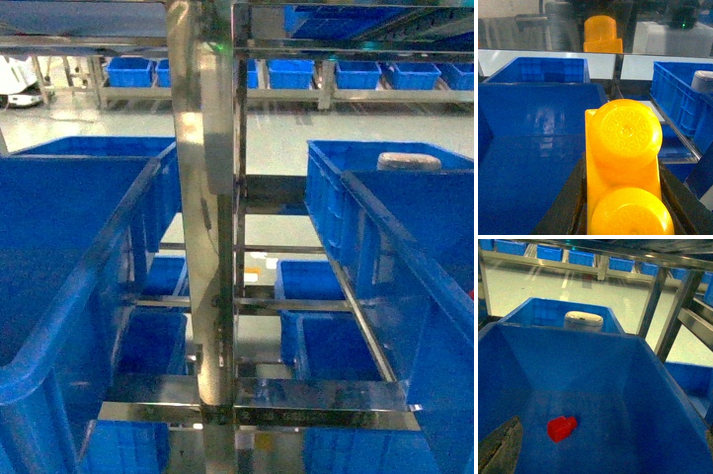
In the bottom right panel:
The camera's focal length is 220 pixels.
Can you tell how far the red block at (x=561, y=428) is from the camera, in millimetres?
about 437 mm
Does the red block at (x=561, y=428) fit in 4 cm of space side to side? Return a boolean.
false
